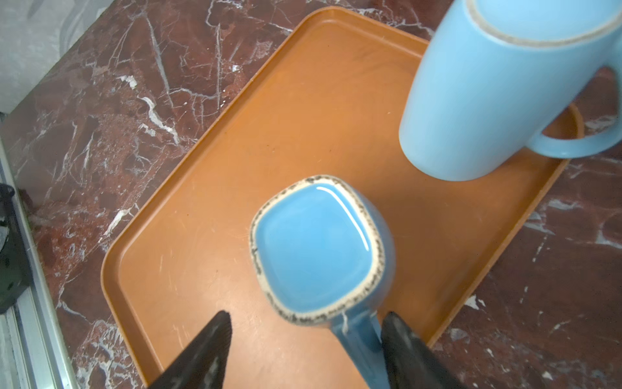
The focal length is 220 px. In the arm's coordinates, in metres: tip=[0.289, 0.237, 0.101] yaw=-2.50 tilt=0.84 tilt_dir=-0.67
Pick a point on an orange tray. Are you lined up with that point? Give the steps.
Orange tray: pixel (208, 202)
Where the gripper would land if lowered straight down: (300, 321)
Gap right in the picture ≈ -0.126 m
Gap up in the picture ≈ 0.088 m
Picture right, in the arm's axes = (cos(yaw), sin(yaw)) = (cos(-2.50), sin(-2.50)) = (-0.801, -0.598)
Picture up, in the arm's axes = (-sin(yaw), cos(yaw)) = (0.598, -0.801)
Move = gap right × picture right + gap up × picture up = -0.126 × (-0.801, -0.598) + 0.088 × (0.598, -0.801) = (0.154, 0.005) m
Goal = tip + move = (0.289, 0.237) + (0.154, 0.005) = (0.443, 0.242) m
Length of the move = √(0.154² + 0.005²) = 0.154 m
Lined up (within 0.02 m)? 0.154 ≥ 0.02, so no
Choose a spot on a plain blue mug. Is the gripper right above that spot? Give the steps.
Plain blue mug: pixel (488, 94)
Where the gripper would land if lowered straight down: (300, 321)
Gap right in the picture ≈ 0.092 m
Gap up in the picture ≈ 0.093 m
Picture right, in the arm's axes = (cos(yaw), sin(yaw)) = (cos(-2.50), sin(-2.50)) = (-0.801, -0.598)
Picture up, in the arm's axes = (-sin(yaw), cos(yaw)) = (0.598, -0.801)
Move = gap right × picture right + gap up × picture up = 0.092 × (-0.801, -0.598) + 0.093 × (0.598, -0.801) = (-0.018, -0.130) m
Goal = tip + move = (0.289, 0.237) + (-0.018, -0.130) = (0.271, 0.107) m
Length of the move = √((-0.018)² + (-0.130)²) = 0.131 m
Lined up (within 0.02 m)? 0.131 ≥ 0.02, so no
